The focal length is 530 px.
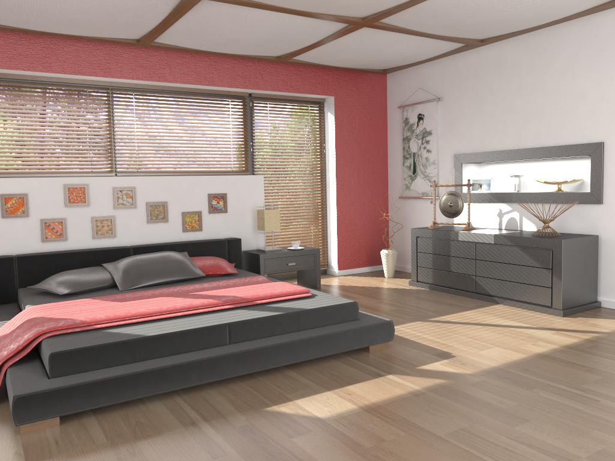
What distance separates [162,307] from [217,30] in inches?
91.8

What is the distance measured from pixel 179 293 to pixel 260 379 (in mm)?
1072

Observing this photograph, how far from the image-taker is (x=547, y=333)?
373 centimetres

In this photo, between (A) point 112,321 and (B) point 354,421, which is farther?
(A) point 112,321

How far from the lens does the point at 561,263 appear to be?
4.17m

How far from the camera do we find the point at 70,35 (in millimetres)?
4419

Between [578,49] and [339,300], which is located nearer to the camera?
[339,300]

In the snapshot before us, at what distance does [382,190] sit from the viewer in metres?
6.64

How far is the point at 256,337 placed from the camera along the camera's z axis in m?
3.11

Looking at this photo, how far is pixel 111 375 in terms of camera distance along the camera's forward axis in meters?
2.56

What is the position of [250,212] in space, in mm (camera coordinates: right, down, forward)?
(-602, -192, 5585)

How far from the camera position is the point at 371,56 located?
521cm

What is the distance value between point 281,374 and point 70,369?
1110 millimetres

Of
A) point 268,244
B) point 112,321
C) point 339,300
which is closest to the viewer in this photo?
point 112,321

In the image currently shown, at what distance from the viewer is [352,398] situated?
2.68 metres

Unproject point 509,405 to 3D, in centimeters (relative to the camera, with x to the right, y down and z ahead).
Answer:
(97, 84, 255)

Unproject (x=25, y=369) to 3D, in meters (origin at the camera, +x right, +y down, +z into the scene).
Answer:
(-1.41, 0.70, 2.67)

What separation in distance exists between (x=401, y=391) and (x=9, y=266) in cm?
329

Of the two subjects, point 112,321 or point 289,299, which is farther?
point 289,299

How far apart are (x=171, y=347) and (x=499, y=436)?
1.67m

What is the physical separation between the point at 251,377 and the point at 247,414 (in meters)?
0.50

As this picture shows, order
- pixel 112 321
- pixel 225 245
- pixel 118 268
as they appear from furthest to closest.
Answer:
pixel 225 245
pixel 118 268
pixel 112 321

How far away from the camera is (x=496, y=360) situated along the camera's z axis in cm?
319
